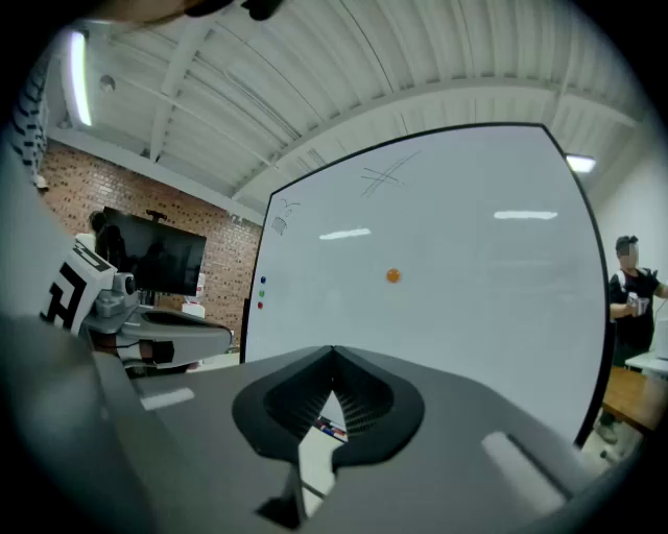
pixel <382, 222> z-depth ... 0.401 meters.
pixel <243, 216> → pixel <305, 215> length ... 2.919 meters.
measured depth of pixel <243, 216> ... 2.811 meters.
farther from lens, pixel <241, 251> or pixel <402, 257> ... Pixel <241, 251>.
